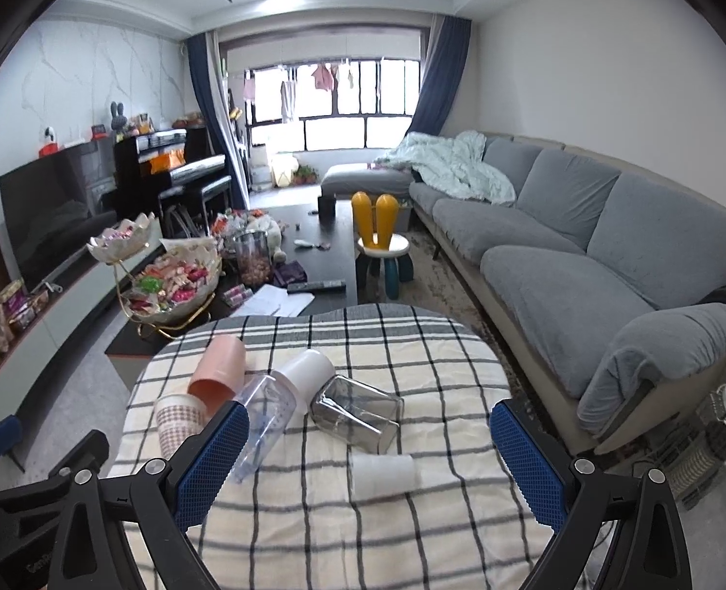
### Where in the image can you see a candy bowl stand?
(x=171, y=286)

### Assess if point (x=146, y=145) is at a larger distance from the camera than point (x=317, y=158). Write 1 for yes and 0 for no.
0

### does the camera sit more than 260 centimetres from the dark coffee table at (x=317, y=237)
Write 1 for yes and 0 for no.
0

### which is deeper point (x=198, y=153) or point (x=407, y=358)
Point (x=198, y=153).

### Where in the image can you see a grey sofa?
(x=584, y=256)

